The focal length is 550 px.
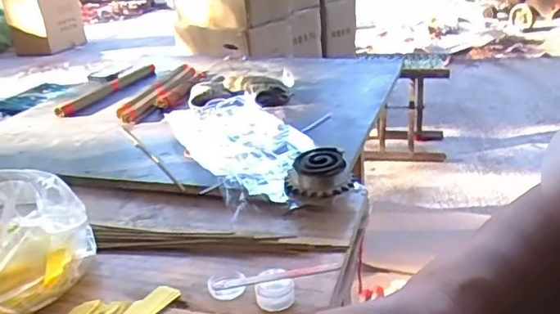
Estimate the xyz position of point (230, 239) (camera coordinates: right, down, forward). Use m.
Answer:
(-0.056, 0.093, 0.622)

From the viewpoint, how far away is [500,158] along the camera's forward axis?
1731 millimetres

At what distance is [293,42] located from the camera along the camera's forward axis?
2125mm

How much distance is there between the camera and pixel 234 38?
6.749 ft

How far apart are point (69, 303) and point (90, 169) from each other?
0.947 ft

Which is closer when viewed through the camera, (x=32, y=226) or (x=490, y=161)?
(x=32, y=226)

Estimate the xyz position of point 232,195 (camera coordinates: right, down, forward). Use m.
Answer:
(-0.059, 0.049, 0.697)

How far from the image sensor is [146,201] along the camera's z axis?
2.386 ft

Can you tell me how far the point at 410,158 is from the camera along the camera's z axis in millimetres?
1752

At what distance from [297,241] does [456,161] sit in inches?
49.28

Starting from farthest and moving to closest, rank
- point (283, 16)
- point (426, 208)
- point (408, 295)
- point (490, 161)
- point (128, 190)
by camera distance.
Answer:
point (283, 16), point (490, 161), point (426, 208), point (128, 190), point (408, 295)

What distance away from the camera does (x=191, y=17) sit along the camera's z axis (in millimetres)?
2021

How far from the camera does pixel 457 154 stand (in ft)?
5.838

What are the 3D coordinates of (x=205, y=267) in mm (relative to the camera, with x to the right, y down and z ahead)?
(-80, 118, 587)

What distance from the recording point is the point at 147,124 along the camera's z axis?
95.9 cm

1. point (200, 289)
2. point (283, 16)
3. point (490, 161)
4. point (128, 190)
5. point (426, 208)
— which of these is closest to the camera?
point (200, 289)

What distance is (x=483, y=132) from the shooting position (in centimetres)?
194.6

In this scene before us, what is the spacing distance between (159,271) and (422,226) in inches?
34.40

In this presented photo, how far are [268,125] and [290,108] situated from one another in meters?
0.131

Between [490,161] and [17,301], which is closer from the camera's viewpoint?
[17,301]

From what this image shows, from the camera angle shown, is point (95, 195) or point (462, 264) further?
point (95, 195)

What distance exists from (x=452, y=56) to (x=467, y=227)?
159.4cm

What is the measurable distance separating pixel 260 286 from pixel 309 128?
407 millimetres
